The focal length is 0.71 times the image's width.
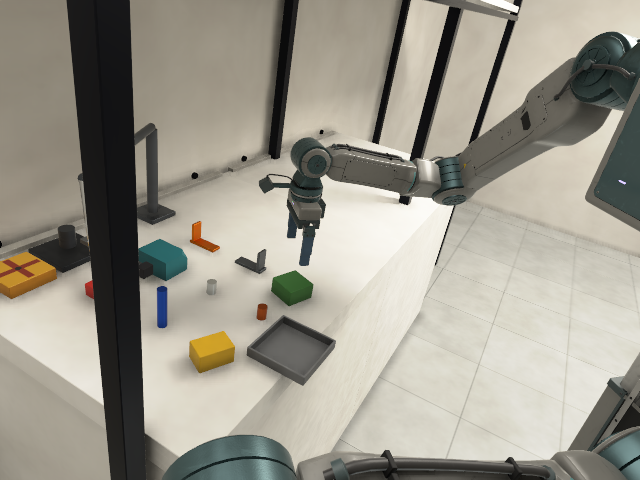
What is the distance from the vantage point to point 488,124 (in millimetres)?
3927

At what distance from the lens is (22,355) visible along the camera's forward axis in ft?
2.739

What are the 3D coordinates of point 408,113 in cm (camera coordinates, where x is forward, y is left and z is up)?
(355.6, -68.2, 97.5)

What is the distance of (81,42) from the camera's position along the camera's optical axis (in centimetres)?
41.4

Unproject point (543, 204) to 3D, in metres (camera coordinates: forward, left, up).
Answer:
(3.943, -1.910, 0.303)

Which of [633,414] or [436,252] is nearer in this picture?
[633,414]

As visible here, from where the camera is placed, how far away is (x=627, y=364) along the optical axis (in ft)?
8.089

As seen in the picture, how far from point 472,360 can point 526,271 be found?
47.66 inches

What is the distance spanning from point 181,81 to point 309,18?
0.748m

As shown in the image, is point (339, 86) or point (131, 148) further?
point (339, 86)

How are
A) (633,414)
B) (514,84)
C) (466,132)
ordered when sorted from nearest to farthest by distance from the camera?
(633,414)
(514,84)
(466,132)

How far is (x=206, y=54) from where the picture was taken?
4.720 ft

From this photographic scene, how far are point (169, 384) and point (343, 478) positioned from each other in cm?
64.7

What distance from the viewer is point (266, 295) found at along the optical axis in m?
1.083

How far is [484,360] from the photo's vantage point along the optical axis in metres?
2.309

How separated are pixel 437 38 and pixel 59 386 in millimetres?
3529

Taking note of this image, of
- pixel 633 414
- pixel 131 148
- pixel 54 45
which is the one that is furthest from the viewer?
pixel 54 45

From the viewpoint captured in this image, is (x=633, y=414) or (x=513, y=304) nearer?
(x=633, y=414)

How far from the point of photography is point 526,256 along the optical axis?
3430 mm

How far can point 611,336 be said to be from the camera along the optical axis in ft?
8.779

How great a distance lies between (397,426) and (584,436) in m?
1.008

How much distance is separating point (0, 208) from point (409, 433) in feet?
5.204

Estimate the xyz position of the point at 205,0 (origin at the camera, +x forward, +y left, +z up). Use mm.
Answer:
(1357, 337, 704)
